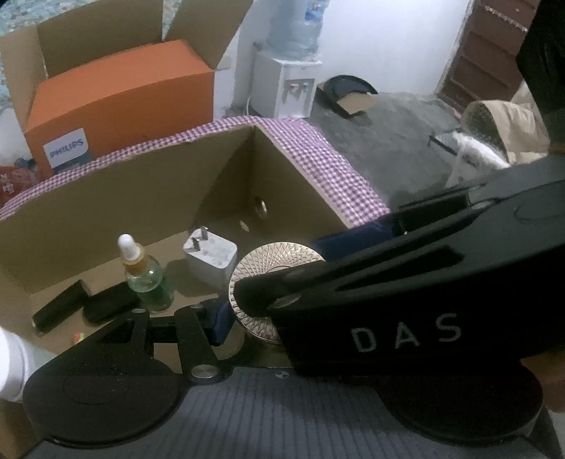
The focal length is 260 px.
Estimate depth: pixel (287,191). Roughly is fine. Use a full sentence. In camera coordinates, pixel (287,191) has a depth of 21 cm.
Estimate depth: pixel (168,266). Roughly is fine. Use a full sentence. In camera coordinates, pixel (168,266) has a depth of 25 cm.
Estimate depth: pixel (192,143). Roughly is fine. Use a full sentence. In camera coordinates, pixel (192,143) has a depth of 20 cm.
Estimate depth: pixel (134,239). Roughly is fine. Use a full sentence. In camera coordinates, pixel (134,239) has a depth of 24 cm.
Estimate depth: pixel (186,197). Roughly is fine. Use a full sentence. In camera coordinates, pixel (186,197) has a depth of 24 cm.
Estimate depth: pixel (295,141). Roughly is fine. Use a full sentence. In camera coordinates, pixel (295,141) has a depth of 40 cm.
Could you estimate how far pixel (247,46) is from the camera? Roughly is fine. Use a full sentence. Seen from the camera, pixel (247,46) lies at a depth of 110 cm.
